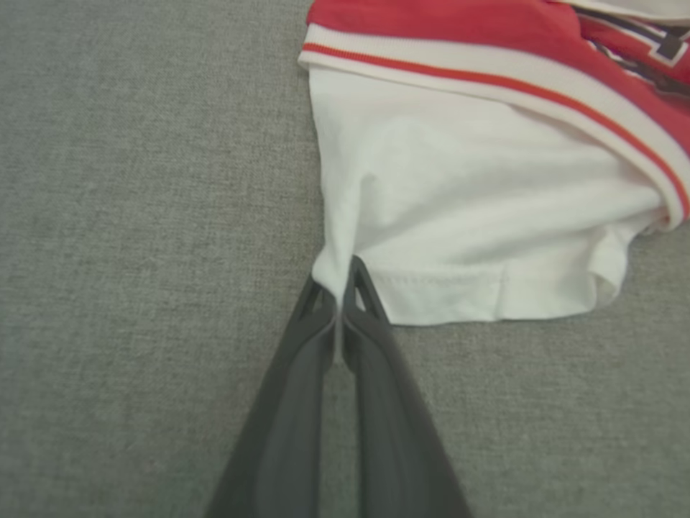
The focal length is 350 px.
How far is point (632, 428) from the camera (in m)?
0.100
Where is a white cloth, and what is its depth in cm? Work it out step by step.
Position in the image: (489, 209)
Endpoints: (322, 188), (627, 248)
Size in pixels = sqrt((627 - 322)**2 + (248 - 188)**2) = 311 px
True size ~ 9.5 cm
Distance from the camera = focal length * true size / size in pixels = 350 * 9.5 / 311 = 10.7 cm
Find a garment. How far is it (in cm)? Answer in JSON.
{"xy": [540, 126], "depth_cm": 11.2}
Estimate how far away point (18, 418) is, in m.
0.088
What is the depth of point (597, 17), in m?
0.139
